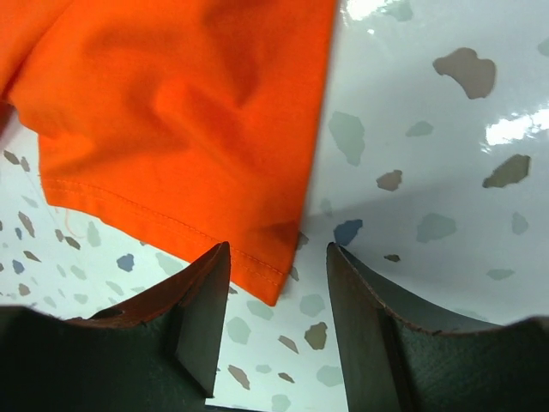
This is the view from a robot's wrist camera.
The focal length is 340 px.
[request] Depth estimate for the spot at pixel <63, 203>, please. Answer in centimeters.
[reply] ~20 centimeters
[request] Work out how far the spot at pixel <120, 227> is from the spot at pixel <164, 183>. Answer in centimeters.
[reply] ~5 centimeters
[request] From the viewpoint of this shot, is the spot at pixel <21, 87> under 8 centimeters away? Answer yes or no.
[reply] no
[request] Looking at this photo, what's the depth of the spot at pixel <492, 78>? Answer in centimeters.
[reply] ~10 centimeters
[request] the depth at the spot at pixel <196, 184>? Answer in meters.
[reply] ~0.16 meters
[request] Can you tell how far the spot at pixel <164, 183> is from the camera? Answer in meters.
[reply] ~0.17 meters
